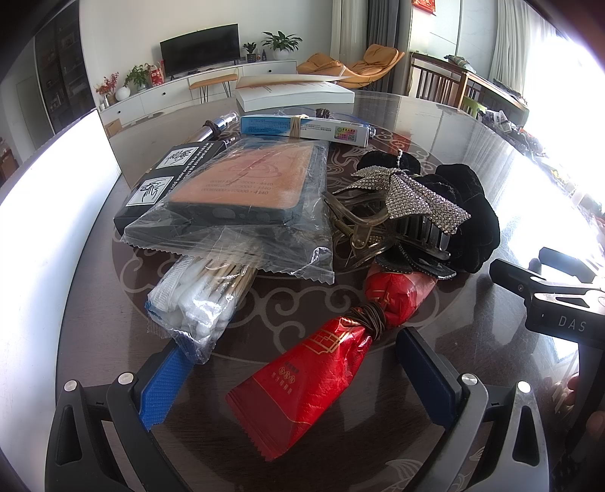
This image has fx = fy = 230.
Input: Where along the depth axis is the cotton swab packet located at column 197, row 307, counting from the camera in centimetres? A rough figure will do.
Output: Approximately 9 centimeters
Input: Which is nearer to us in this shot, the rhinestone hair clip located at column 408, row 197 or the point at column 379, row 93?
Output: The rhinestone hair clip located at column 408, row 197
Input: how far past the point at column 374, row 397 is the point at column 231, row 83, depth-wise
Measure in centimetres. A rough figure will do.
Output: Approximately 172 centimeters
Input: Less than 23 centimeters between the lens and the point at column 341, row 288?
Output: Yes
